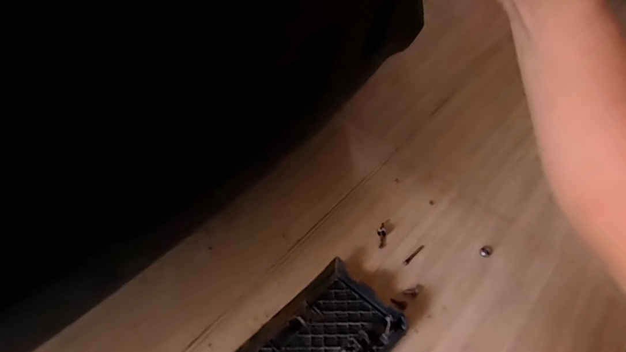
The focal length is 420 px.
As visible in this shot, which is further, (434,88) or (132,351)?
(434,88)

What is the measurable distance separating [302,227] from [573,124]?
0.568 meters

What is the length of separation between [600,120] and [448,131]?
0.748m

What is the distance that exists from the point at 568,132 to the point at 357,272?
500mm

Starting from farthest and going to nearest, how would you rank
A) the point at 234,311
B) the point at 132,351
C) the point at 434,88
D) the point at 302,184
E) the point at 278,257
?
the point at 434,88 → the point at 302,184 → the point at 278,257 → the point at 234,311 → the point at 132,351

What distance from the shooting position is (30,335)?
634 millimetres

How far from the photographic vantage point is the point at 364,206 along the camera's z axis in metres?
0.843

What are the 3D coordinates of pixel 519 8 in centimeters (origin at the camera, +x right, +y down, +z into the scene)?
(14.1, -11.4, 28.5)

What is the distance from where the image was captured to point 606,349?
2.072 feet

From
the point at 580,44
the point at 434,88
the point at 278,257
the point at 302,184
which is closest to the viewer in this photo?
the point at 580,44

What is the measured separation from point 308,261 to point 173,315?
242 mm

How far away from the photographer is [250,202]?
802 millimetres

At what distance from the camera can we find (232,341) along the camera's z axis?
0.658 metres

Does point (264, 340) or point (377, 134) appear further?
point (377, 134)

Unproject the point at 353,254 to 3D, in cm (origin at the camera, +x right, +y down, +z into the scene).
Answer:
(7.5, 14.3, 76.6)

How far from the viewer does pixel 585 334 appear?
2.134ft

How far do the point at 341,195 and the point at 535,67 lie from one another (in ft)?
1.926

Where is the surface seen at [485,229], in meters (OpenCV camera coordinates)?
(0.346, 0.107, 0.836)

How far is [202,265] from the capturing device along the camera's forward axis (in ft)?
2.352

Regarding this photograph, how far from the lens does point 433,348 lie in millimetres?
679

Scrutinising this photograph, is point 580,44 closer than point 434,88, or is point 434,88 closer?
point 580,44

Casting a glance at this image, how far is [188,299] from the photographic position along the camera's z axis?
681mm
